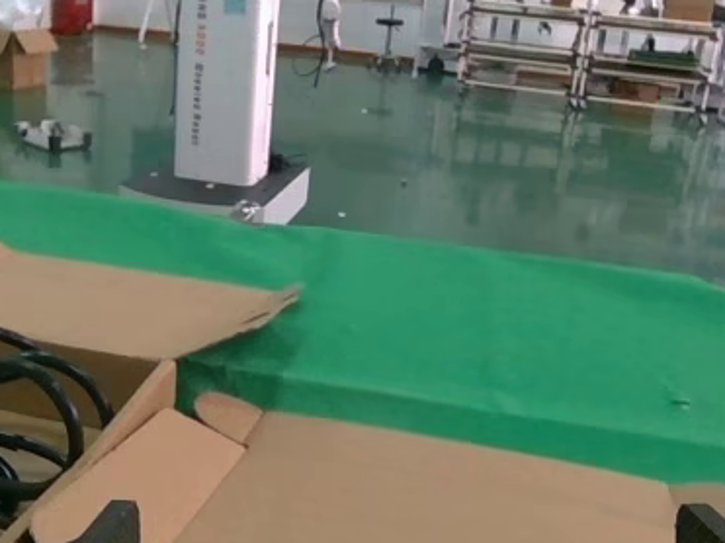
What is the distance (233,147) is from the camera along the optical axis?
2.633 metres

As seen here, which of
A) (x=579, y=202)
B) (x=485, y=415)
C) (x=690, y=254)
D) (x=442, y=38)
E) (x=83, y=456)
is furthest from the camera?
(x=442, y=38)

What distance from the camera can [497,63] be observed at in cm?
620.4

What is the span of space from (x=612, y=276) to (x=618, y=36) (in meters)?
5.744

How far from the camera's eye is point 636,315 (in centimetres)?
68.2

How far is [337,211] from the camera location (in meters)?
3.339

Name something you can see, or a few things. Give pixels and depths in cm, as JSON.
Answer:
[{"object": "tall lid", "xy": [466, 510], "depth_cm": 40.8}]

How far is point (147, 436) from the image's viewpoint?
390mm

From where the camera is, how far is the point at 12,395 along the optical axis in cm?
45.5

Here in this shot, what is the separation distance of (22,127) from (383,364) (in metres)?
4.021

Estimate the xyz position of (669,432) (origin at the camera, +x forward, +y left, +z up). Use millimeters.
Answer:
(512, -200, -104)

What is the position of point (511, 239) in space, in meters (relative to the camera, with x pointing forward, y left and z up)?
(3.225, -0.620, 0.139)

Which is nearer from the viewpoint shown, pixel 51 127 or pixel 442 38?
pixel 51 127

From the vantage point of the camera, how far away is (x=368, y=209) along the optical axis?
11.146 ft

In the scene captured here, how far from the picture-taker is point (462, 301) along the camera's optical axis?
26.61 inches

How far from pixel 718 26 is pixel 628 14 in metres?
0.652

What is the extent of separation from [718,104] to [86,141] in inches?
183.69

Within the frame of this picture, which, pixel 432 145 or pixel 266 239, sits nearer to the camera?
pixel 266 239
